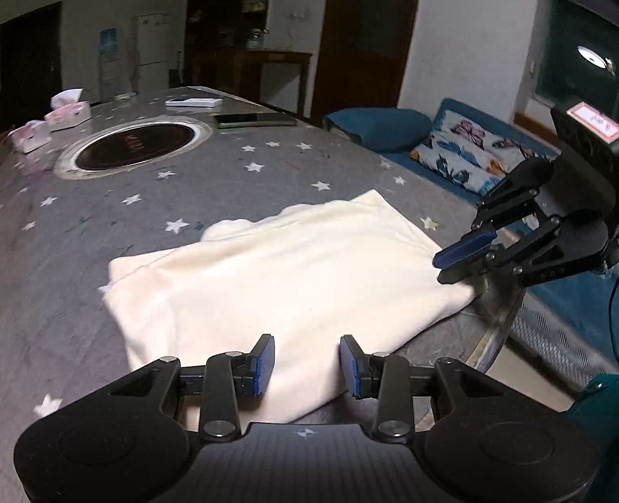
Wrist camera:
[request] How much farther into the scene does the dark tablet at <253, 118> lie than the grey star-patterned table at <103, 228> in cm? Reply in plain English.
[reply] The camera's distance to the dark tablet at <253, 118> is greater than its distance to the grey star-patterned table at <103, 228> by 31.0 cm.
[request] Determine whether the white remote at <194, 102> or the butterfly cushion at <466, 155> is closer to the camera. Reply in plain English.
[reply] Of the white remote at <194, 102> and the butterfly cushion at <466, 155>, nearest the camera position is the white remote.
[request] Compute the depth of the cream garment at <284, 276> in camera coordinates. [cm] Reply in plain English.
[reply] The image puts the cream garment at <284, 276> at a depth of 21.2 cm.
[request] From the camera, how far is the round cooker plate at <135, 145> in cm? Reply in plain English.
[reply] The distance from the camera to the round cooker plate at <135, 145> is 46.1 cm.
